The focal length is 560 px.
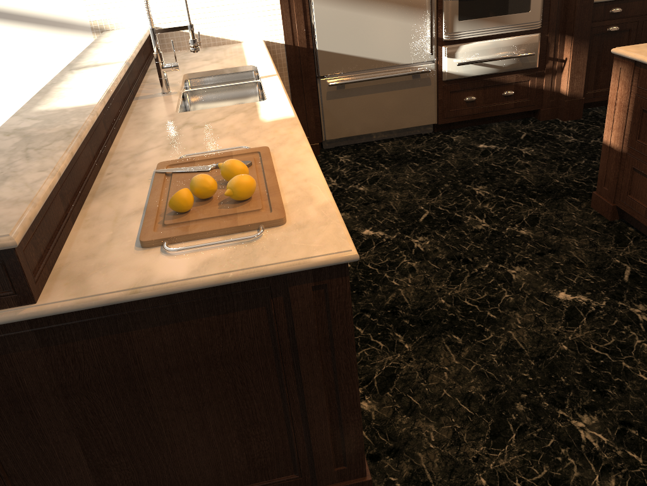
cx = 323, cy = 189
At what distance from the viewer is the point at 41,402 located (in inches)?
55.0

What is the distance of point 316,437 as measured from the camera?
1.59 metres

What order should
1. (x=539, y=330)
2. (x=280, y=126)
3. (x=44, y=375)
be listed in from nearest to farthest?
(x=44, y=375) → (x=280, y=126) → (x=539, y=330)

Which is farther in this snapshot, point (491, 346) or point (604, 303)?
point (604, 303)

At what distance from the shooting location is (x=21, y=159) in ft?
5.18

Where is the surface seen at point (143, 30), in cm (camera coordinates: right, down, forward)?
(-115, -102, 356)

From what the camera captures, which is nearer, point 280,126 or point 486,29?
point 280,126

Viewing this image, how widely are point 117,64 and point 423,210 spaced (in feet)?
6.13

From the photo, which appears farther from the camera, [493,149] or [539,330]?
[493,149]

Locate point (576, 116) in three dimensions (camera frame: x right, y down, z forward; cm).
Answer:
(202, -58, 444)

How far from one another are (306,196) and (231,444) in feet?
2.39

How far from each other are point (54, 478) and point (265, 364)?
0.66m

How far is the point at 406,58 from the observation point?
410 cm

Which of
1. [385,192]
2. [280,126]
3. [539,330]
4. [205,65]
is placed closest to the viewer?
[280,126]

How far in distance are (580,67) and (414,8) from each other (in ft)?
4.61

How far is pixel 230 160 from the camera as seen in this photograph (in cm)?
167

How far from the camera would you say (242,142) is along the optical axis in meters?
2.07

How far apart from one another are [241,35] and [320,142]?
1025 millimetres

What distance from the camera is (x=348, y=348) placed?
147 centimetres

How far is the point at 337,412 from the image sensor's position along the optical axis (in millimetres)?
1570

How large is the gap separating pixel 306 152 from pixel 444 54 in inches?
101

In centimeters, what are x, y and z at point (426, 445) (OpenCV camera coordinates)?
(35, 86, 189)

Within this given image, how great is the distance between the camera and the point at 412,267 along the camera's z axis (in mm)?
2824
